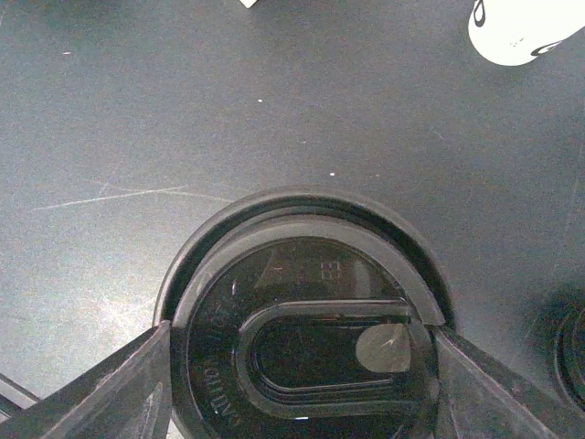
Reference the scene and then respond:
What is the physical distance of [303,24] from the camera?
0.911 ft

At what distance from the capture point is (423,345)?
0.093 metres

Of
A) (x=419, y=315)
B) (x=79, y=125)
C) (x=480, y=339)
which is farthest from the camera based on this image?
(x=79, y=125)

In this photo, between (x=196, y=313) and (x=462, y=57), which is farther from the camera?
(x=462, y=57)

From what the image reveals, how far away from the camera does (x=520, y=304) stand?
0.245 metres

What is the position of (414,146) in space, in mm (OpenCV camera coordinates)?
(92, -54, 262)

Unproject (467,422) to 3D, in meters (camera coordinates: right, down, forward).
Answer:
(0.040, 0.045, 0.079)

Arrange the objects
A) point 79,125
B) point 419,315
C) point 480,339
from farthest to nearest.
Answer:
point 79,125
point 480,339
point 419,315

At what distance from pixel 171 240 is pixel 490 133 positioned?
0.247 meters

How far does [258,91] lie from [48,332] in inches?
9.24

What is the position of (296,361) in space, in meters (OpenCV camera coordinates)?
(0.002, 0.039, 0.098)

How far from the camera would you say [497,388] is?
65 mm

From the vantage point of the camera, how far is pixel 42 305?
0.851 ft

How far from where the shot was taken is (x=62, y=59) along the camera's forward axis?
283 mm

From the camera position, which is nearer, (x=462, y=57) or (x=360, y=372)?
(x=360, y=372)

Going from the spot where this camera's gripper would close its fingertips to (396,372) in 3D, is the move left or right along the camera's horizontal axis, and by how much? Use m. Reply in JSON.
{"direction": "right", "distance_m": 0.026}

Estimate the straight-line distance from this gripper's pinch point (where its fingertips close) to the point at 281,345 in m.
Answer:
0.005

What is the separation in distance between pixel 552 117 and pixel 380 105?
0.413 ft

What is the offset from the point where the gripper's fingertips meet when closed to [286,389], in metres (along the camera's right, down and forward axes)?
(-0.003, 0.013, 0.002)

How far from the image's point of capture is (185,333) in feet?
0.308

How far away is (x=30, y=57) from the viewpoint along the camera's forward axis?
11.20 inches

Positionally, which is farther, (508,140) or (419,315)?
(508,140)

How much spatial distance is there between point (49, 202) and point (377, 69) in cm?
26.8

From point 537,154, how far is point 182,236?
26.5 cm

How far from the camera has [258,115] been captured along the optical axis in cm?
27.0

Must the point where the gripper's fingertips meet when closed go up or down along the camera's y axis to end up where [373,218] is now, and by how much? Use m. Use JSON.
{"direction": "up", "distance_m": 0.034}

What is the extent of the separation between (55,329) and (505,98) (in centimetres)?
37.2
